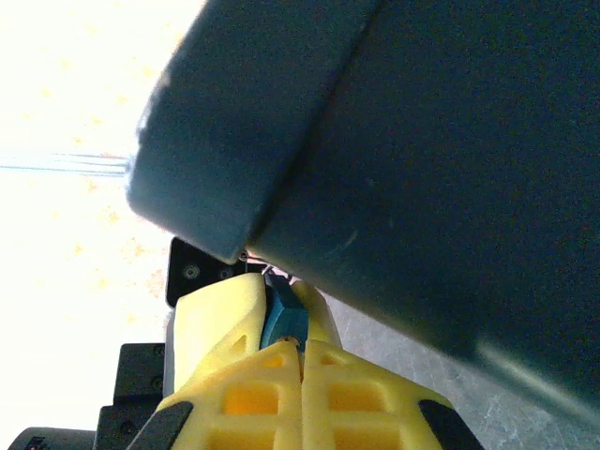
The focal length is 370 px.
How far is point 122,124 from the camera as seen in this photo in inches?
28.01

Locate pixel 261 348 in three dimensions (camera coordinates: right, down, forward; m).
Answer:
(-0.012, 0.035, 0.100)

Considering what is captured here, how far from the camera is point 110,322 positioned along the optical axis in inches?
28.37

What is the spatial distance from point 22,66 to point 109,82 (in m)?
0.123

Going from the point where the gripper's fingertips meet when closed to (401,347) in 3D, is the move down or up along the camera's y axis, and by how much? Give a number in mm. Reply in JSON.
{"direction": "down", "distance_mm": 50}

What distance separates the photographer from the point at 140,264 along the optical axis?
2.523 feet

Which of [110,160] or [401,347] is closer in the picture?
[401,347]

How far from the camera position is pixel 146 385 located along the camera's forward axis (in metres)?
0.146

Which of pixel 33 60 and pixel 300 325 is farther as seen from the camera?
pixel 33 60

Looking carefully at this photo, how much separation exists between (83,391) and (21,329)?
6.77 inches

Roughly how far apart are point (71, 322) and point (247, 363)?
78.9 centimetres

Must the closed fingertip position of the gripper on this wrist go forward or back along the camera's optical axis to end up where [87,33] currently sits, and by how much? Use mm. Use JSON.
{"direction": "forward", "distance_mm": 422}

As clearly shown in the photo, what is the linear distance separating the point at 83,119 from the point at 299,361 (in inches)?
30.60

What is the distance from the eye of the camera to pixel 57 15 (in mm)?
489

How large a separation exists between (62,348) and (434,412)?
0.822m

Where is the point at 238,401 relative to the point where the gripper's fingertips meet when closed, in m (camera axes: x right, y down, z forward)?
(-0.014, 0.001, -0.020)

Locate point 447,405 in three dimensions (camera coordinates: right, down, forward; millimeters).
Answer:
(25, 32, 63)

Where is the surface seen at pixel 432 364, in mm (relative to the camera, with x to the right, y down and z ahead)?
(73, 80, 206)

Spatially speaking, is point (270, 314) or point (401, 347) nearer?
point (270, 314)

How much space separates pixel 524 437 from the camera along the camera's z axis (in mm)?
138

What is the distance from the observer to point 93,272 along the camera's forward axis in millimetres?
749

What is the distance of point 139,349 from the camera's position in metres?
0.155

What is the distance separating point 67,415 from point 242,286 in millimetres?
762

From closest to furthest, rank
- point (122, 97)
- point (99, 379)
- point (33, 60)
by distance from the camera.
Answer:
1. point (33, 60)
2. point (122, 97)
3. point (99, 379)

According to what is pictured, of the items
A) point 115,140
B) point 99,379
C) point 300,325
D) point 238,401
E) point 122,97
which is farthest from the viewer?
point 115,140

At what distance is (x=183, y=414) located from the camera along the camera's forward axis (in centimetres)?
6.1

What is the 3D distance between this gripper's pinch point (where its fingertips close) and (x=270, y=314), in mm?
15
